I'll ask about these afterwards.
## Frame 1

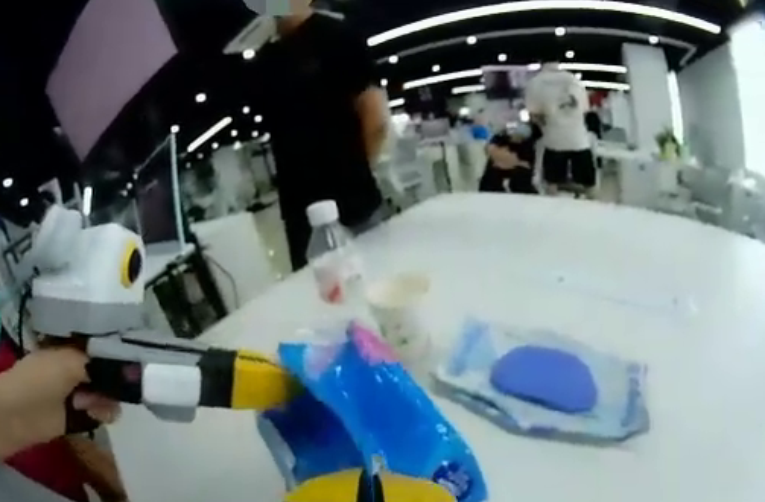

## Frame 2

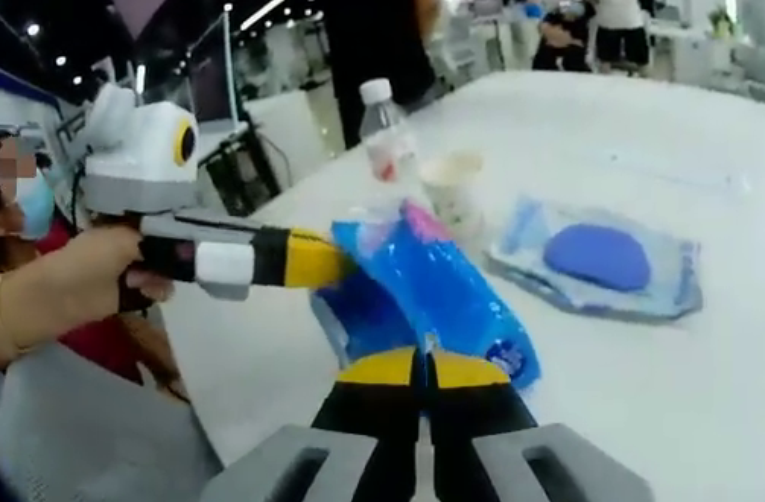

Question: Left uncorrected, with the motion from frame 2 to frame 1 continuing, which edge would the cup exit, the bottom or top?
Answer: bottom

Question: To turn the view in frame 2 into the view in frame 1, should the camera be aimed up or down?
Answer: up

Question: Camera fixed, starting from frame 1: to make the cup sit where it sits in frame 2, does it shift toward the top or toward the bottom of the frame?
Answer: toward the top

